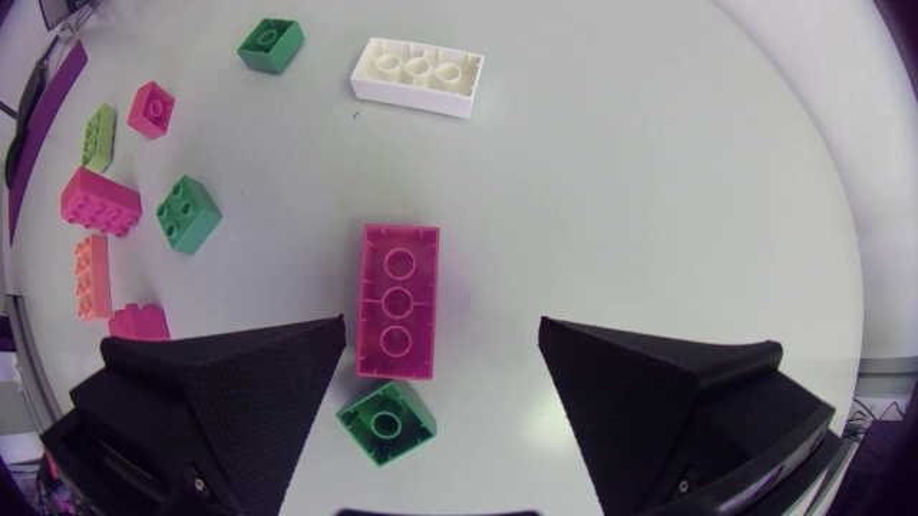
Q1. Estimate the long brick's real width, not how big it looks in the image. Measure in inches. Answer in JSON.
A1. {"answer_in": 1.2}

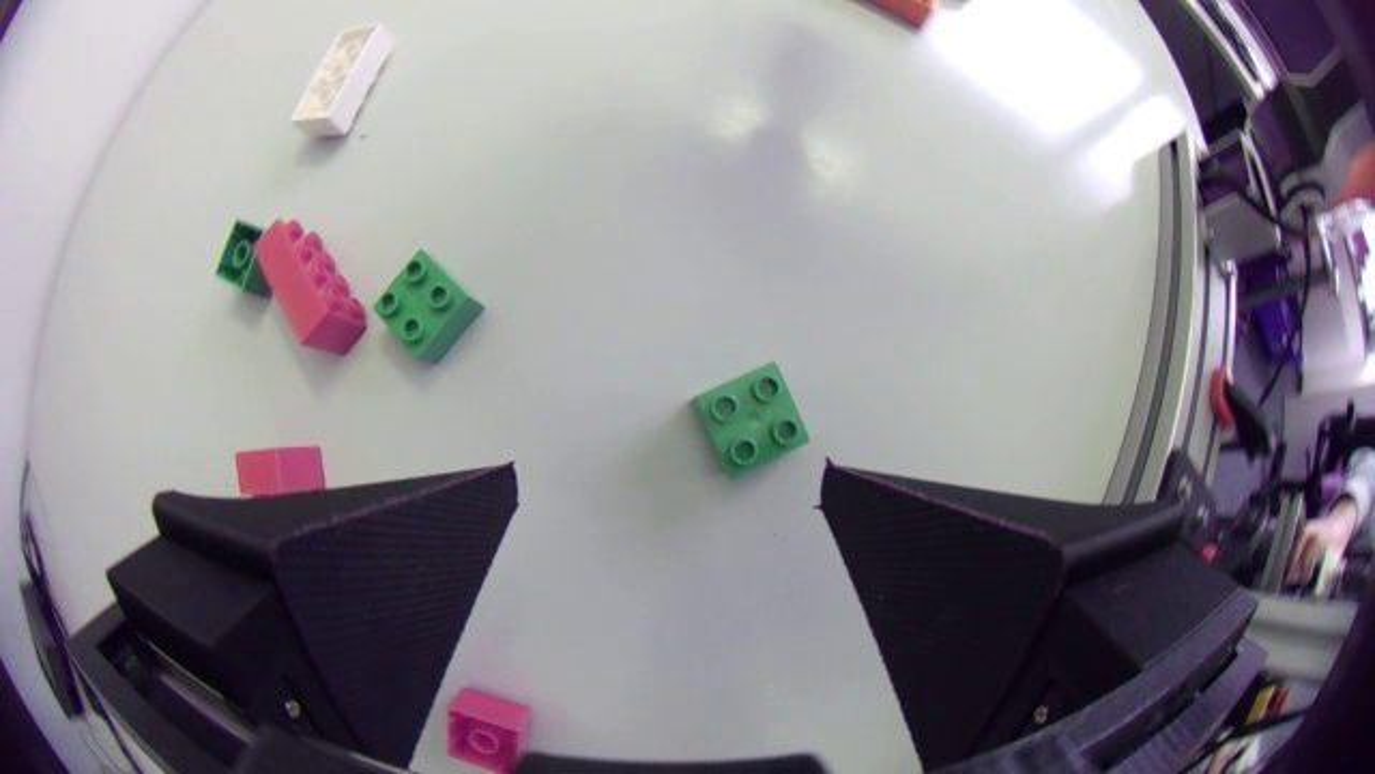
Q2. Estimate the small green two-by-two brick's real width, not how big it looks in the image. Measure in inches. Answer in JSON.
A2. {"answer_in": 1.2}

